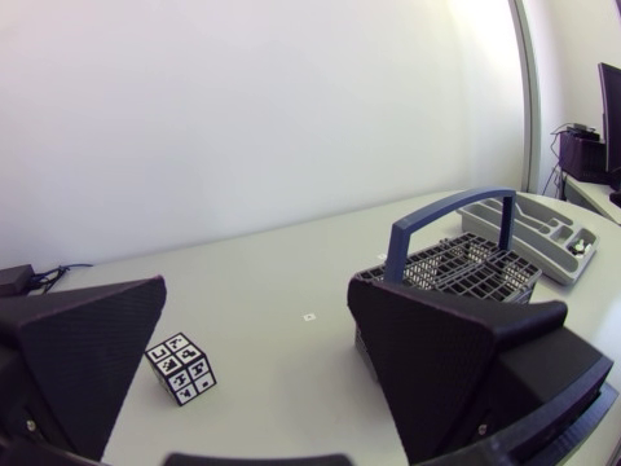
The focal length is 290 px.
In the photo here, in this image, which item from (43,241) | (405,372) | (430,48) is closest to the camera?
(405,372)

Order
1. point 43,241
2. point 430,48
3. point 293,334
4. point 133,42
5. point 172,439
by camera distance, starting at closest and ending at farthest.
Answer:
point 172,439, point 293,334, point 133,42, point 43,241, point 430,48

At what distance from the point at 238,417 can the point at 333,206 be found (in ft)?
2.156

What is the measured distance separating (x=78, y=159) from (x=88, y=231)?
0.640 ft

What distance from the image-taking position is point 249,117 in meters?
0.679

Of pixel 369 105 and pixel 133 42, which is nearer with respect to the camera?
pixel 133 42

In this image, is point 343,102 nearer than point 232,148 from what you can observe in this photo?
No

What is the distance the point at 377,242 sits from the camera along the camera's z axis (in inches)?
26.54

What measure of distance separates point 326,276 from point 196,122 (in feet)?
1.543

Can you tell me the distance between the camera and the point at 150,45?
51.8 cm

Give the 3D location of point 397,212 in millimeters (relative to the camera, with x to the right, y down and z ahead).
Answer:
(255, -54, 824)

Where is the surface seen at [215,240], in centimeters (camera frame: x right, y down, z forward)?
(-25.6, 2.1, 76.5)

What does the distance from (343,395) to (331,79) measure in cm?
73.1

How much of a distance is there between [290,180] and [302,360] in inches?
20.34

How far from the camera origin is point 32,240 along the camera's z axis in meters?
0.547

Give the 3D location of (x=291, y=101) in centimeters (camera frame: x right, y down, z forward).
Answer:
(-4.0, -33.8, 70.5)

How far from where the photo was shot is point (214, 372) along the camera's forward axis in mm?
352

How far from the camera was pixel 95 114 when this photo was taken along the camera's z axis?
20.66 inches

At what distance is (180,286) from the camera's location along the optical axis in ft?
1.796

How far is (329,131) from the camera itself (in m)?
0.772

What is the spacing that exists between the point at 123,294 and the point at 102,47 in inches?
29.99

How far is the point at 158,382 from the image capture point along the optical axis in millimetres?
325

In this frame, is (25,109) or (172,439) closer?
(172,439)
